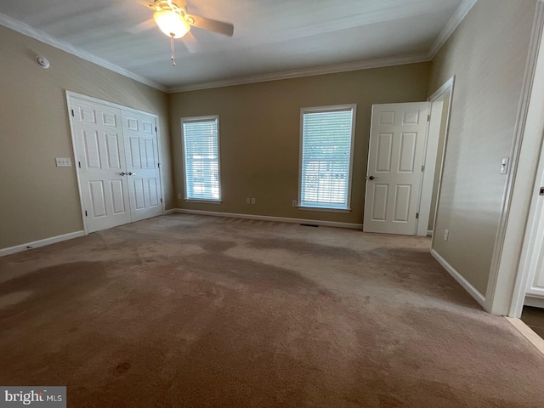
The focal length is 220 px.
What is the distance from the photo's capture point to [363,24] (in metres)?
2.65

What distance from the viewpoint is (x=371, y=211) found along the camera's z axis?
12.4ft

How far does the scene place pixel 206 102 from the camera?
15.4 ft

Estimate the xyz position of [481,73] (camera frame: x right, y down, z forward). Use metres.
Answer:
(1.92, -1.19, 2.00)

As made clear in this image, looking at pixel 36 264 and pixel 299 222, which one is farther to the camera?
pixel 299 222

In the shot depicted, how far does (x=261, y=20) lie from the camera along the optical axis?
2.60 metres

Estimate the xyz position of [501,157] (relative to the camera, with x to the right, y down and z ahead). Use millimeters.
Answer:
(1762, -356, 1679)

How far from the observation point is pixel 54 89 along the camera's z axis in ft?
10.2

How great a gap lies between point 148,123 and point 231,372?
4891 mm

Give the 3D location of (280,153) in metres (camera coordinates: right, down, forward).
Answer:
(0.18, -1.01, 4.35)

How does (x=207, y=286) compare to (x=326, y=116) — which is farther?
(x=326, y=116)

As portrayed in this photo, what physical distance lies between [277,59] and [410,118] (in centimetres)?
231

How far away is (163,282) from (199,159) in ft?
11.4

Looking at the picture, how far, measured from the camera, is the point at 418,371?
121cm

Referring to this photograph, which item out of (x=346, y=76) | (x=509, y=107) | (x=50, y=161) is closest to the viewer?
(x=509, y=107)

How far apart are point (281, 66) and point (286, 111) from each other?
0.74 m

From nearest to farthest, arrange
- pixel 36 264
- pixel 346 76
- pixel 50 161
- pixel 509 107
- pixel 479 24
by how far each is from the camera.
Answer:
pixel 509 107, pixel 479 24, pixel 36 264, pixel 50 161, pixel 346 76

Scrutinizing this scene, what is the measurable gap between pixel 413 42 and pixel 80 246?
216 inches

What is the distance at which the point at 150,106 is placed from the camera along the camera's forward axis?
4.62 metres

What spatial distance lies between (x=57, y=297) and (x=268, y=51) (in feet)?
12.7

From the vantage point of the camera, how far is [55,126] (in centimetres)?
315

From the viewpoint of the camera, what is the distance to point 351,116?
152 inches

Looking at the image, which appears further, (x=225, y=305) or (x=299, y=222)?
(x=299, y=222)
